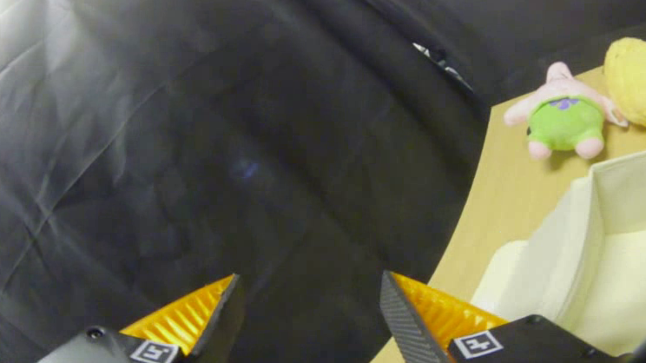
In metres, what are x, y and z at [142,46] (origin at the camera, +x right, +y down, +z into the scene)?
(-0.371, -0.315, 0.437)

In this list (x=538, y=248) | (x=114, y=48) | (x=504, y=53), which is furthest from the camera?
(x=504, y=53)

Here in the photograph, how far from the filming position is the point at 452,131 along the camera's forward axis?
0.66 m

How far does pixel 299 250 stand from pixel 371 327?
0.23m

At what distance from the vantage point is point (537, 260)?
0.34 m

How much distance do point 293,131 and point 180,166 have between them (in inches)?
8.60

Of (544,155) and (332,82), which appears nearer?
(544,155)

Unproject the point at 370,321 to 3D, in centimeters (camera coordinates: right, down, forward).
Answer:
(9.1, 30.5, 47.5)

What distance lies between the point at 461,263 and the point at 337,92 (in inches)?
18.28

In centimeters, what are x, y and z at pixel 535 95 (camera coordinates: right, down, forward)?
(37.1, -16.3, 37.2)

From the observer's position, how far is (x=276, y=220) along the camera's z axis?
18.99 inches

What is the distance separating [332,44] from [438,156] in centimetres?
37.7

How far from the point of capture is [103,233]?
1.258 feet

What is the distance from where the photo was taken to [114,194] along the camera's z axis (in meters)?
0.40

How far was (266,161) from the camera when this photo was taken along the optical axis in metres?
0.49

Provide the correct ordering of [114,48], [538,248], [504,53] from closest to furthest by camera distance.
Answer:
[538,248], [114,48], [504,53]

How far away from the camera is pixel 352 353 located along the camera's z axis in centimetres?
45.4

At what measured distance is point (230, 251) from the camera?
45.0 cm

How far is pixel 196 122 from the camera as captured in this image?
46.3cm

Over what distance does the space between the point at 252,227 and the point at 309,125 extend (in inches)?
9.39

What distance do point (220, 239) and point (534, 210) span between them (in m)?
0.54

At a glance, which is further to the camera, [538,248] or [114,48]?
[114,48]

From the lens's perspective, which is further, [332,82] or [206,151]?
[332,82]
